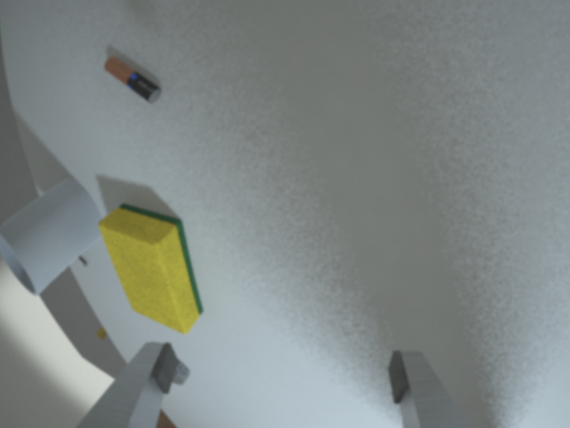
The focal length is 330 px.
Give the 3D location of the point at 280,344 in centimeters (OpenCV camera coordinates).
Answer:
(-0.5, 10.7, 25.7)

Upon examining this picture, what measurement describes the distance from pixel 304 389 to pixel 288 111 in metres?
0.257

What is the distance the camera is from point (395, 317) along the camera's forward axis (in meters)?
0.194

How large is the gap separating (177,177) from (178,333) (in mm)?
196

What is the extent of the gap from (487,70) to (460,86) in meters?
0.014

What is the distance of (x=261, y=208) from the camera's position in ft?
0.623

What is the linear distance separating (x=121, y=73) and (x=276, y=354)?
24.4 centimetres

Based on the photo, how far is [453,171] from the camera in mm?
135

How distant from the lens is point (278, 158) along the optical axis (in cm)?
16.8

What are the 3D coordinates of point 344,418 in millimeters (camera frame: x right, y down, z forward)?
(59, 215, 297)

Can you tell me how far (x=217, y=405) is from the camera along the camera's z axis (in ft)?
1.358

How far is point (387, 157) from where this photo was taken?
0.476 feet

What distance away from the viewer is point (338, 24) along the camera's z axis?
0.123 m

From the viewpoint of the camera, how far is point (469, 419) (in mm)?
228
